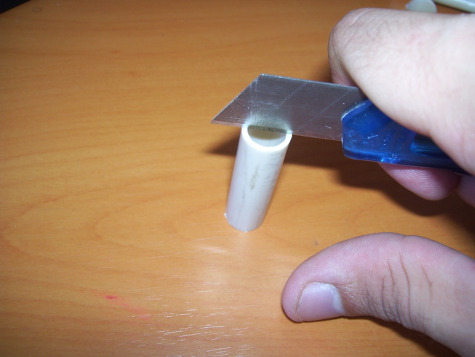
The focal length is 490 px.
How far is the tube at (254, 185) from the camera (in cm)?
13.8
